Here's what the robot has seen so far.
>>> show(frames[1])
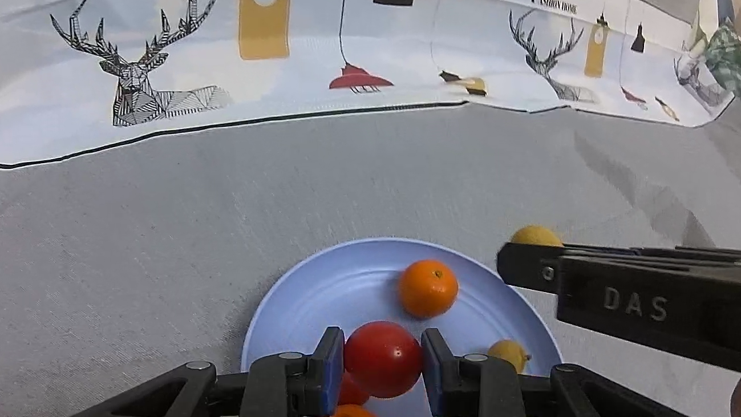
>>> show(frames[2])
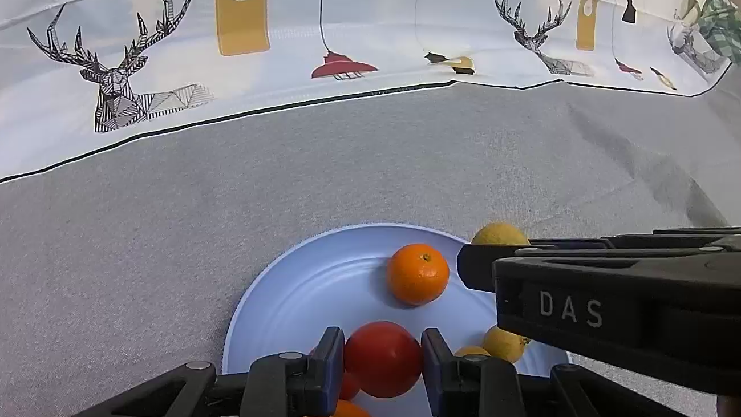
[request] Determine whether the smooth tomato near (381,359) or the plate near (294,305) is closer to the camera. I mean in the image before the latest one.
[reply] That would be the smooth tomato.
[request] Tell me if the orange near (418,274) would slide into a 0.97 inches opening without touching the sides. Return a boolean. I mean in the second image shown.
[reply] false
